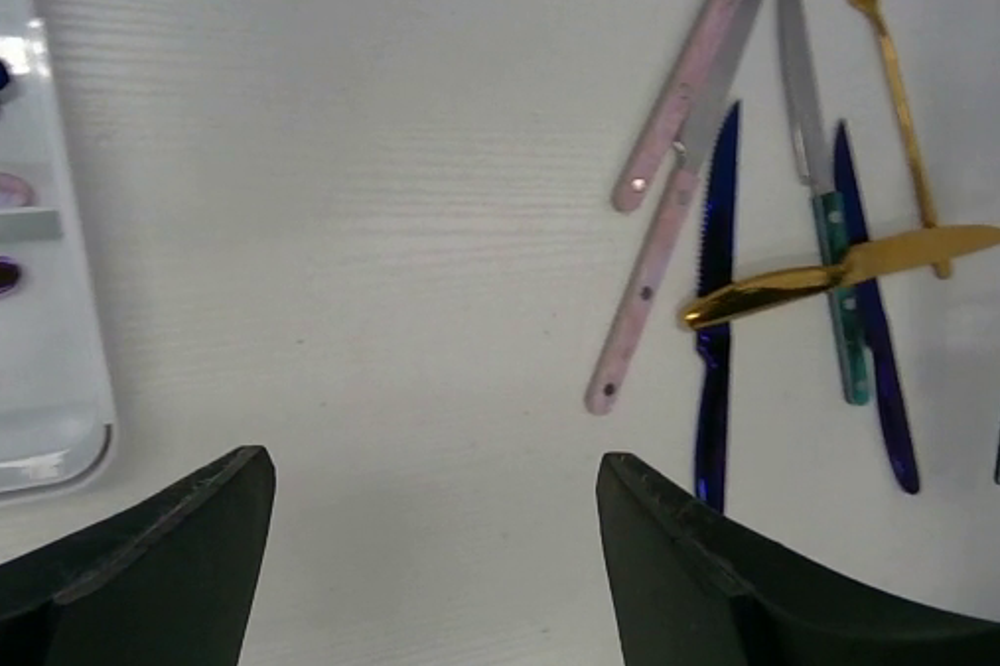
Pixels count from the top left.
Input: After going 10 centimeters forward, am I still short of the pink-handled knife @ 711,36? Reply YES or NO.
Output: YES.
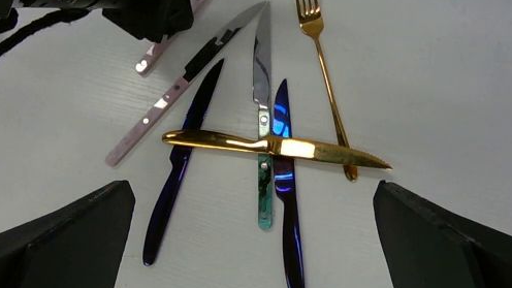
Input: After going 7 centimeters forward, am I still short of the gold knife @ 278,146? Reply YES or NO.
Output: YES.
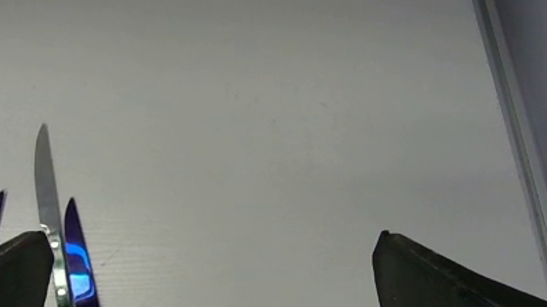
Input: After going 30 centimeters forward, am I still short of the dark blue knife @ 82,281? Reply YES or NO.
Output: NO.
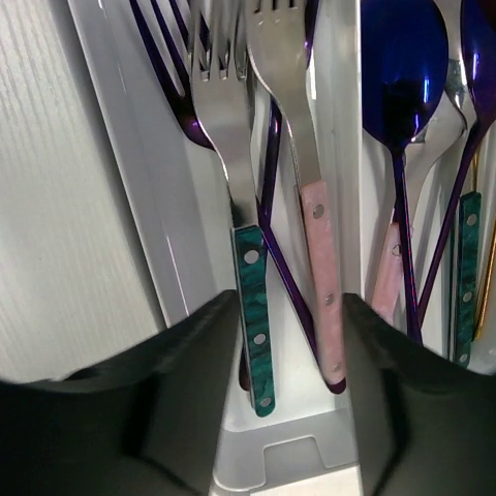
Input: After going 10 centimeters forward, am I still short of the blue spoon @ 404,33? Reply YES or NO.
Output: NO.
